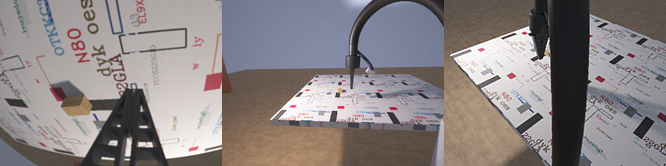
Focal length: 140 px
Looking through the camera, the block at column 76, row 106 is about 21 centimetres away.
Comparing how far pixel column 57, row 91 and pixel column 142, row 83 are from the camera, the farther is pixel column 57, row 91.
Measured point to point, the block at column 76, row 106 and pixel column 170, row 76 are 14 centimetres apart.
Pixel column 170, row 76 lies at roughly 17 centimetres from the camera.
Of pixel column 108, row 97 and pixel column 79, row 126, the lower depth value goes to pixel column 108, row 97.
